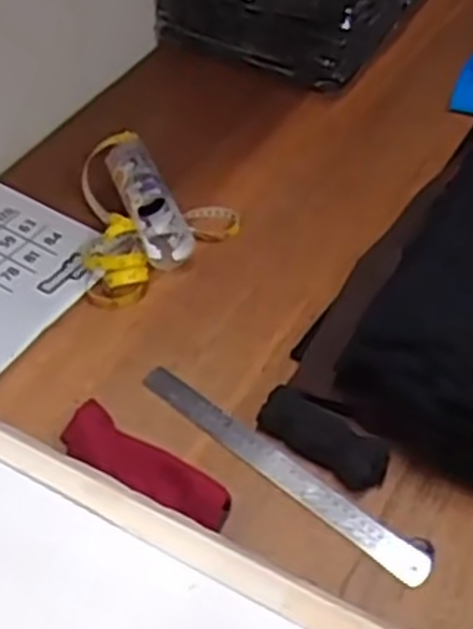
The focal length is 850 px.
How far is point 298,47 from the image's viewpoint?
1132 millimetres

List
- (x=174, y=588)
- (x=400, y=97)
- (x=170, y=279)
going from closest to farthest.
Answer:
(x=174, y=588) → (x=170, y=279) → (x=400, y=97)

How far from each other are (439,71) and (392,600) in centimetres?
78.2

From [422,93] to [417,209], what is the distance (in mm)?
276

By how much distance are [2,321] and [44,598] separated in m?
0.422

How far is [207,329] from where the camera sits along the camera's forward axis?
0.928 meters

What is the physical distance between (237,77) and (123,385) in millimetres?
543

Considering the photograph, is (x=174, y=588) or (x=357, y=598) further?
(x=357, y=598)

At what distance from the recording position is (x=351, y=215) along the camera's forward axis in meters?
1.011

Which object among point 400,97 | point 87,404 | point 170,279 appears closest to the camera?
point 87,404

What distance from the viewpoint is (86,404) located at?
32.61 inches

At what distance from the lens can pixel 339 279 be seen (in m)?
0.946

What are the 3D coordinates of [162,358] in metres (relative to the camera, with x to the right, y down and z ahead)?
(-0.075, 0.044, 0.910)

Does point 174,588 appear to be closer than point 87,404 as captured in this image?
Yes

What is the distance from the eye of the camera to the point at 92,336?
0.914 metres

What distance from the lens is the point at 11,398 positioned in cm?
84.5

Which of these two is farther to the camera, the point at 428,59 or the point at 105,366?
the point at 428,59

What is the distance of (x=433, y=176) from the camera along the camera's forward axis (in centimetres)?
108.6

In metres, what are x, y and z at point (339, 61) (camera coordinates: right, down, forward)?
(0.138, -0.341, 1.116)

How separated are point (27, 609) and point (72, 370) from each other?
1.141 ft

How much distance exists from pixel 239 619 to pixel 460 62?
0.957 meters

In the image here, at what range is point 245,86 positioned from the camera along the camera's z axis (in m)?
1.215

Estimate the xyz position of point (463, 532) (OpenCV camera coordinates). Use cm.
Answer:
(20.2, 19.3, 76.5)
